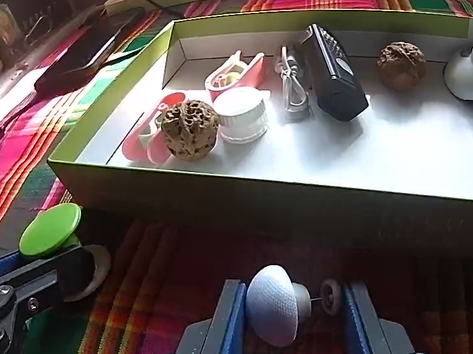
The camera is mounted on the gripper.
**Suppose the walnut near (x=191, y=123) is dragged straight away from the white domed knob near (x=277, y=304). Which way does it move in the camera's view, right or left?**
Left

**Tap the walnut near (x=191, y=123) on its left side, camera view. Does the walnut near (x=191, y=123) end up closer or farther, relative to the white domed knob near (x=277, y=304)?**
Closer

